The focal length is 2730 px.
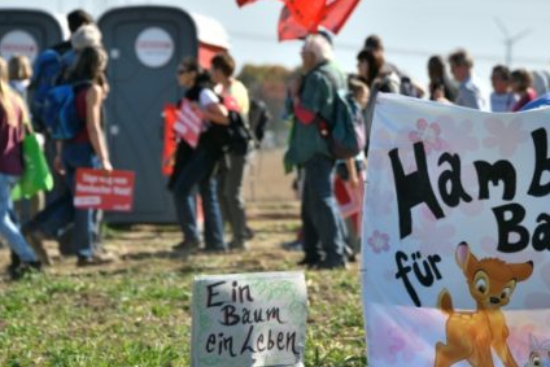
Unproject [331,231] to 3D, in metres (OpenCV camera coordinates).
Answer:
(0.46, 0.39, 22.44)

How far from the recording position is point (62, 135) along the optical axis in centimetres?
2343

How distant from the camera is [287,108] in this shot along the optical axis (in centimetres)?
2445

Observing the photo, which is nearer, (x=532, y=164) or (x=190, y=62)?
(x=532, y=164)

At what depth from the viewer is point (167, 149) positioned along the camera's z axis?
3160cm

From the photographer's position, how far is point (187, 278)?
22053 millimetres

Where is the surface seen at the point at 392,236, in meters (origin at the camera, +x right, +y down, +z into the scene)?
(0.51, 0.23, 11.89)

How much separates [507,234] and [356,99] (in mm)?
12223

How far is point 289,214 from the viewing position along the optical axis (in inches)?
1582

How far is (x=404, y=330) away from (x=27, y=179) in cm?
1195

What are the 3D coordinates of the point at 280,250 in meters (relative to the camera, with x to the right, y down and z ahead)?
(0.06, 0.68, 27.57)

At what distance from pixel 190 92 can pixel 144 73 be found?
7744mm

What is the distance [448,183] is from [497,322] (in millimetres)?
666

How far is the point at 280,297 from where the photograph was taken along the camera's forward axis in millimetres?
11505

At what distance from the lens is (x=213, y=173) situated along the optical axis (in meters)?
26.4

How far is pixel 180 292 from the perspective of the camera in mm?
19771

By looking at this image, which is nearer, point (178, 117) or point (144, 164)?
point (178, 117)

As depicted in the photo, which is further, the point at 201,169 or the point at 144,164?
the point at 144,164

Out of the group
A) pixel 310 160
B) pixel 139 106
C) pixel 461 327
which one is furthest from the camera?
pixel 139 106

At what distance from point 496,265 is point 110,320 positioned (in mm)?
6696

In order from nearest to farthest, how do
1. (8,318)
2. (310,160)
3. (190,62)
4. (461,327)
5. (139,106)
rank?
(461,327)
(8,318)
(310,160)
(190,62)
(139,106)

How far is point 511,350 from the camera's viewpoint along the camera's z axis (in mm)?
11582

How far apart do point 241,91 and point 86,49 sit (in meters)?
3.75
